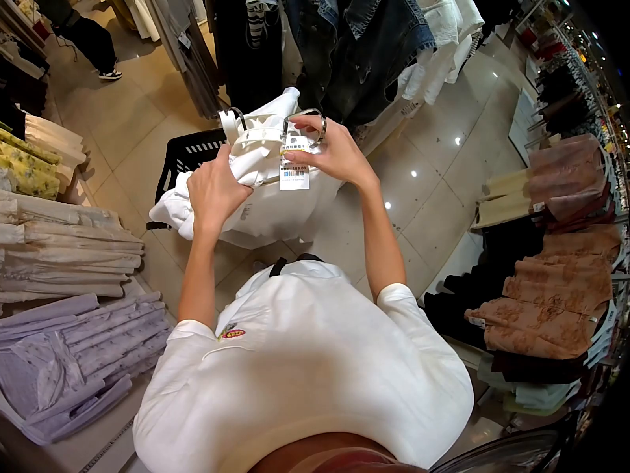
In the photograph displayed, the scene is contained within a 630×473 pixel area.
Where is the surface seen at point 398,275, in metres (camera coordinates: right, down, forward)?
(0.143, 0.066, 0.393)

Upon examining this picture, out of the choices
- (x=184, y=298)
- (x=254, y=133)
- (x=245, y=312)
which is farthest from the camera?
(x=245, y=312)

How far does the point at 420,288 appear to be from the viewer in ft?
5.308

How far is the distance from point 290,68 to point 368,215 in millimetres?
696

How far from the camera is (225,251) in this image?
1.274 meters

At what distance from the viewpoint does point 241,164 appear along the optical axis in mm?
334

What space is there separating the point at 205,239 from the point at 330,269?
349mm

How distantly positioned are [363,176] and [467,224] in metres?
1.653

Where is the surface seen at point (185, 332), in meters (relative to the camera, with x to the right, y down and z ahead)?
(-0.198, 0.156, 0.321)

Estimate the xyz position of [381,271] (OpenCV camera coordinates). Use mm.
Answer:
(111, 59, 388)

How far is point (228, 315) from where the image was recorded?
1.332 ft

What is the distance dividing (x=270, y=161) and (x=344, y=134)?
12.6 centimetres

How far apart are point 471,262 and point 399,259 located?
1608mm

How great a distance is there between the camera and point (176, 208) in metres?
0.343

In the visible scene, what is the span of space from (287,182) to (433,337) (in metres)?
0.308

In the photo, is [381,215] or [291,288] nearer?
[381,215]

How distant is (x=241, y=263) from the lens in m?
1.368

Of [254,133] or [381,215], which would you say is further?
[381,215]

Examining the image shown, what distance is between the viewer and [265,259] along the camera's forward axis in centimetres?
138.3

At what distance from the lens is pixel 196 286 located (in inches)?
13.10

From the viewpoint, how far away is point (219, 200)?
12.30 inches

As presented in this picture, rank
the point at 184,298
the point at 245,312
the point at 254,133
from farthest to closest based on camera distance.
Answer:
the point at 245,312 > the point at 184,298 > the point at 254,133
